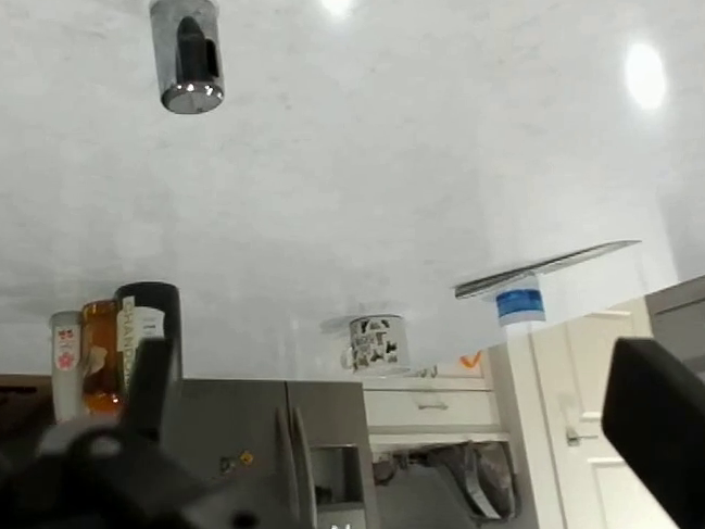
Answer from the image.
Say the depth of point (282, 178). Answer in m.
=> 0.79 meters
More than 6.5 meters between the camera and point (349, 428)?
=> nope
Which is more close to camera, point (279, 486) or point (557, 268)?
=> point (557, 268)
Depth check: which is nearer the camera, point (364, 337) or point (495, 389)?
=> point (364, 337)
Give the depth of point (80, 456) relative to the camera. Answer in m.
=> 0.11 meters
